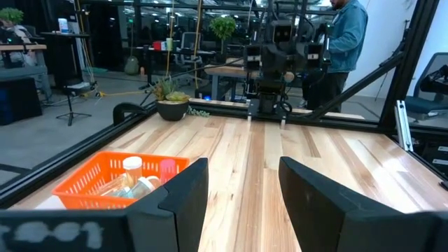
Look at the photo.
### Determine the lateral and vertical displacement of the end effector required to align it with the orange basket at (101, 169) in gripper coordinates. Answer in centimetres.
left: 21.1 centimetres; down: 13.1 centimetres

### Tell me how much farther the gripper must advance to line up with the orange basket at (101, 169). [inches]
8.8 inches

